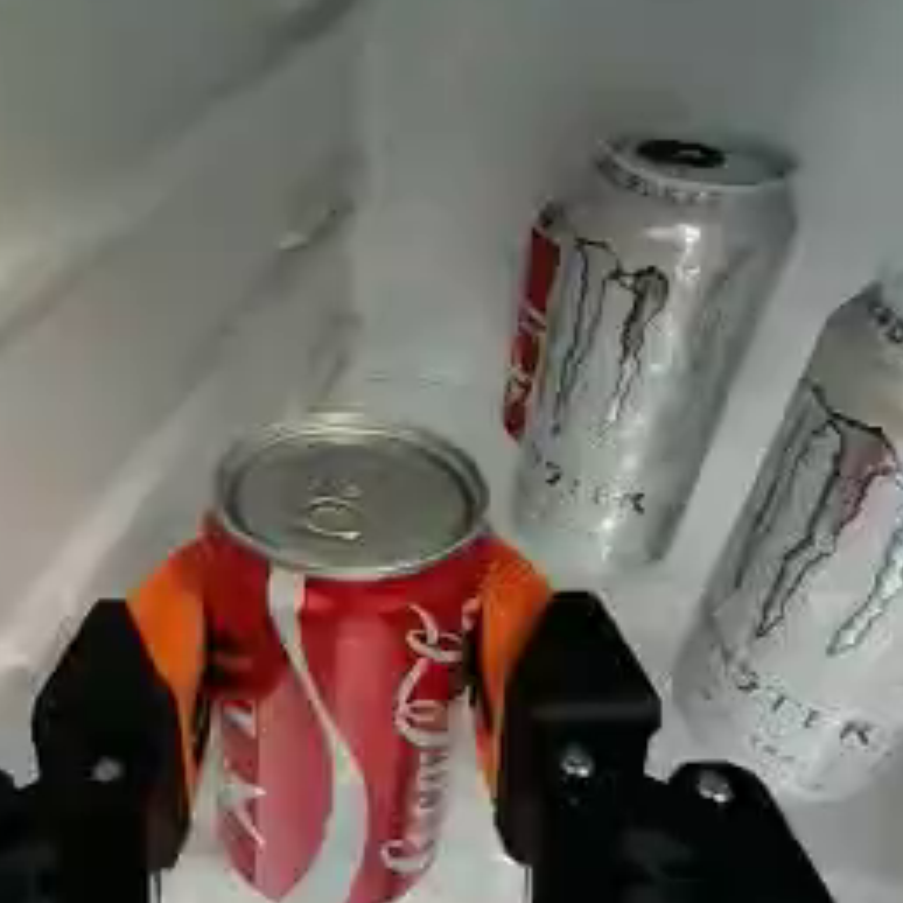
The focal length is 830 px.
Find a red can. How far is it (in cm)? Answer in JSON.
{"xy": [351, 547], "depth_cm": 14.9}
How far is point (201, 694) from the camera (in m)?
0.161
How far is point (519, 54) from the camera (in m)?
0.337
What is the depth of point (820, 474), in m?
0.184
